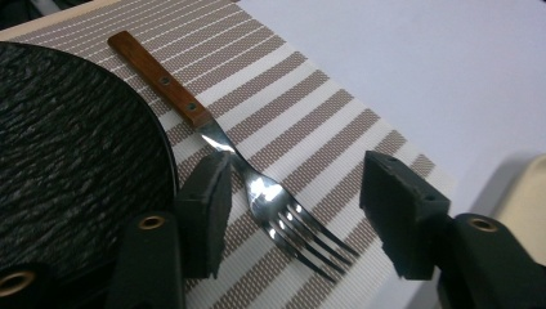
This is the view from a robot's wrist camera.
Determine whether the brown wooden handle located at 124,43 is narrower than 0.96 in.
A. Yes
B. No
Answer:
A
